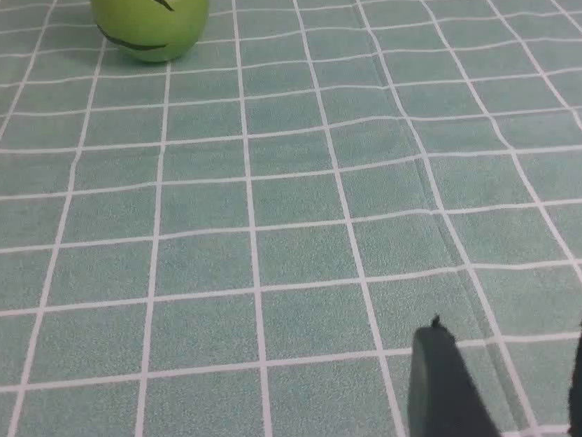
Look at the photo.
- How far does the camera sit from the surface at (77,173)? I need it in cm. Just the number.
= 34.9
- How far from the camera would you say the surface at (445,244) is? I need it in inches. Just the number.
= 12.0
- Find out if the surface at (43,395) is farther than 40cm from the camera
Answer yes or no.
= No.
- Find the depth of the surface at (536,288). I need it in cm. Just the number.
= 28.3
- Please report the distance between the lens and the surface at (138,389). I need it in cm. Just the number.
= 25.0
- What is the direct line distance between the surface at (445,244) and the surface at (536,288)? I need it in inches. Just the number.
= 1.7
